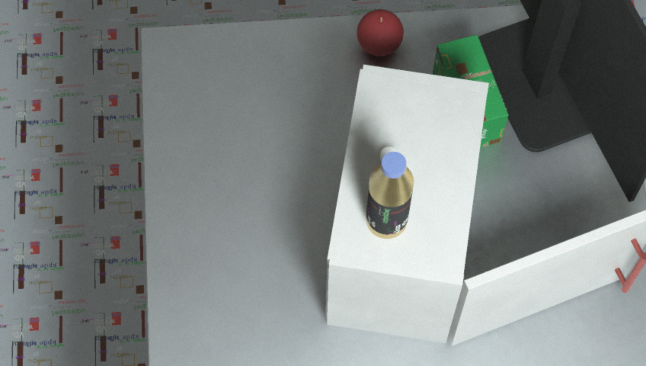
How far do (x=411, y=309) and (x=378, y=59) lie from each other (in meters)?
0.48

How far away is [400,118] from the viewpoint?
191.6 centimetres

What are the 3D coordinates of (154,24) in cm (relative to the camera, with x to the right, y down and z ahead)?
(-37.5, -35.1, 311.4)

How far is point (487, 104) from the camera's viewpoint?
6.871ft

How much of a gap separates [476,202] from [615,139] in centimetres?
24.0

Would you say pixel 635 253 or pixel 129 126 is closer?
pixel 635 253

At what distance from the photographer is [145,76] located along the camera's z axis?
2.22m

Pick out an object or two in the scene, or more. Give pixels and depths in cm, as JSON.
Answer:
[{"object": "monitor", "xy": [577, 79], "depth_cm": 207.7}]

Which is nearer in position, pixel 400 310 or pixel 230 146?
pixel 400 310

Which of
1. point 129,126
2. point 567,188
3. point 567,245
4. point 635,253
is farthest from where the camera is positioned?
point 129,126

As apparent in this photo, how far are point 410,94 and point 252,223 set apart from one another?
34.4cm

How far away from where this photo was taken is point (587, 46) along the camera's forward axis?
1.99m

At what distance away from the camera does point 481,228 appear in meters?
2.12

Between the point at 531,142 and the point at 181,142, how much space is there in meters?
0.54

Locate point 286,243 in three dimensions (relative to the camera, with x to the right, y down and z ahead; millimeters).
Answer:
(-55, 91, 2102)

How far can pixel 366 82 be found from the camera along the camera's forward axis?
193.8 centimetres

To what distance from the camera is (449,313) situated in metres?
1.92

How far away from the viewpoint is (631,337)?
2.05m
